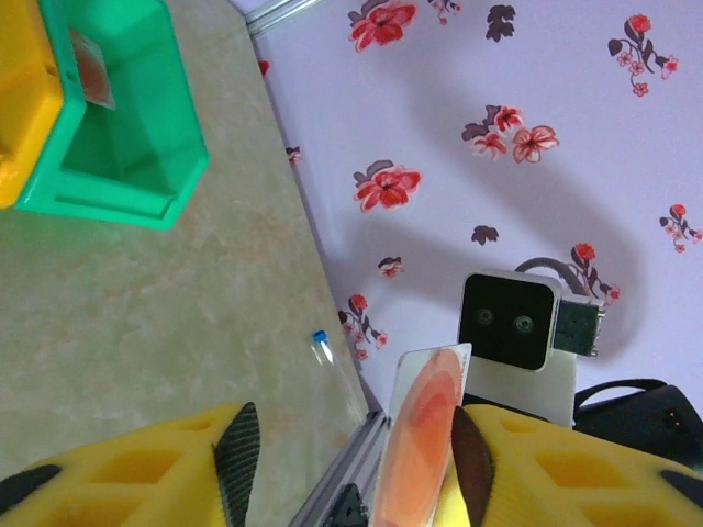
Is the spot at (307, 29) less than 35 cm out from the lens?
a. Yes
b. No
b
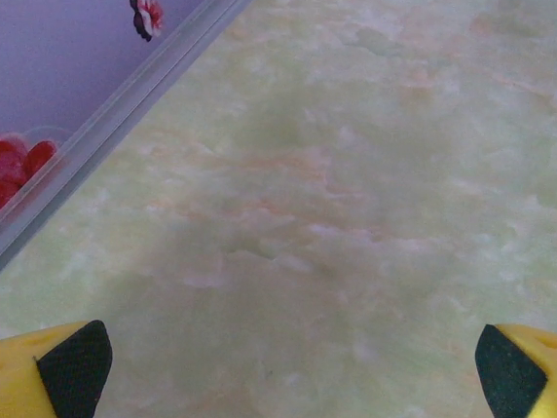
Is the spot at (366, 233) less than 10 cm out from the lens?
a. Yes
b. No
b
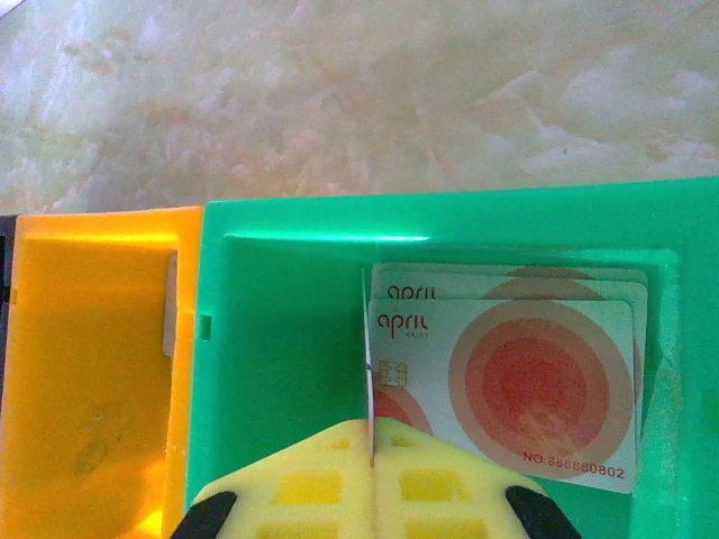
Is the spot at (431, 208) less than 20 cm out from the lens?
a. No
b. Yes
b
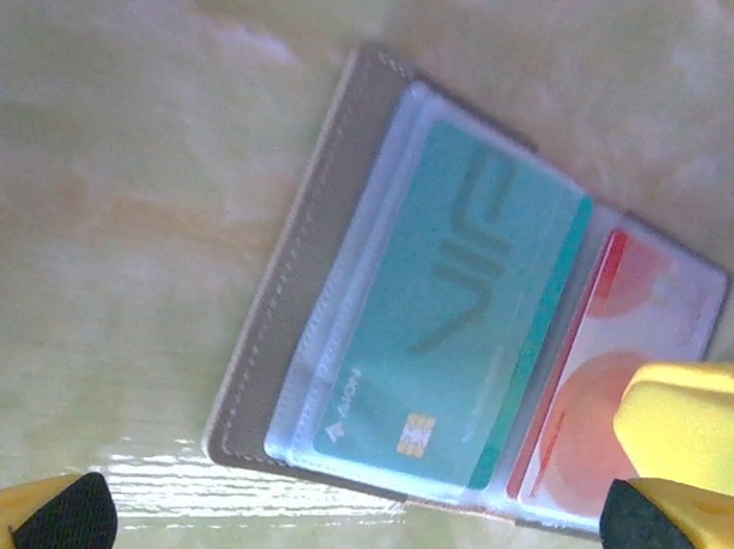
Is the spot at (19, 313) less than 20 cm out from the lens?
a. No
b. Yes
b
